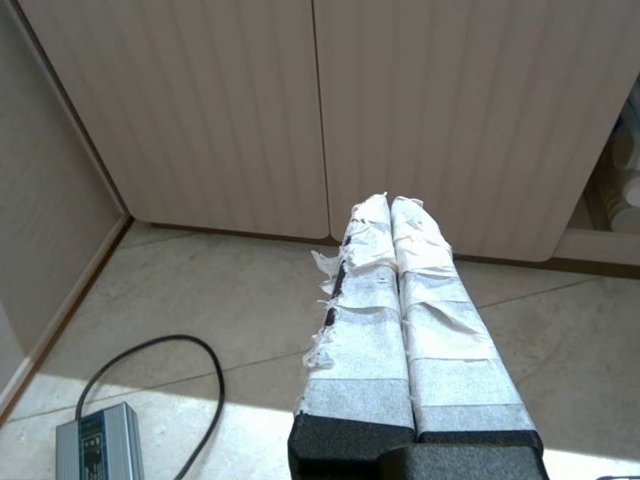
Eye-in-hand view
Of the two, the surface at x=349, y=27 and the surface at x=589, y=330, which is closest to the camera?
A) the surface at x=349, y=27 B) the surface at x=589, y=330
A
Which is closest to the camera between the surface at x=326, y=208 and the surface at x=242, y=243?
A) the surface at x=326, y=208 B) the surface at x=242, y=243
A
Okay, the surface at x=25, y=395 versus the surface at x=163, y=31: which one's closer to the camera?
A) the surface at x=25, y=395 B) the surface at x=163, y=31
B
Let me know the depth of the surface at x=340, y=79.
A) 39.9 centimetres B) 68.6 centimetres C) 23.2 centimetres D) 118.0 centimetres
B
